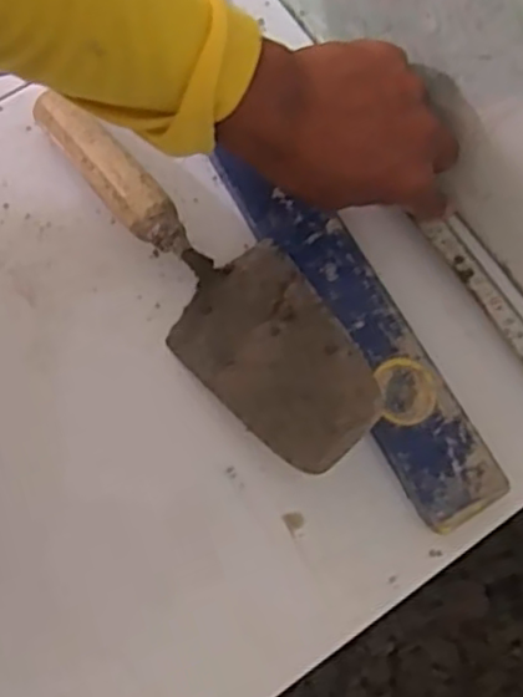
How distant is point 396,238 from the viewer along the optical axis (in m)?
0.497

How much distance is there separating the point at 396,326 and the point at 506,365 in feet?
0.242

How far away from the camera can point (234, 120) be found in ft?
1.178

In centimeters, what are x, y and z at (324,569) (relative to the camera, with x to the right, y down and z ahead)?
(3.3, 12.0, 46.7)

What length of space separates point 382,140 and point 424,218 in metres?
0.114

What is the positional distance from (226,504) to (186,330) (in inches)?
4.08

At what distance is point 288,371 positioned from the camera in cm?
44.2

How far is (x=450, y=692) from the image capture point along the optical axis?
504 millimetres

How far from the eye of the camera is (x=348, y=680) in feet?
1.618

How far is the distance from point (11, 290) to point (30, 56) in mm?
197

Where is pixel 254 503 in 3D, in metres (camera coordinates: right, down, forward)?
(-0.006, 0.086, 0.472)

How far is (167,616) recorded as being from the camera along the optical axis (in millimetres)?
459

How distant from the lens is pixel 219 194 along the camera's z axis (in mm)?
509

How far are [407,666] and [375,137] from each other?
31.4cm

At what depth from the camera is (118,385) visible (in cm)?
47.6

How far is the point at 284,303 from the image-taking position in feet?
1.507

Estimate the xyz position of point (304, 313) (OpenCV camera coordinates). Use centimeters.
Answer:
(2.4, -2.3, 45.2)
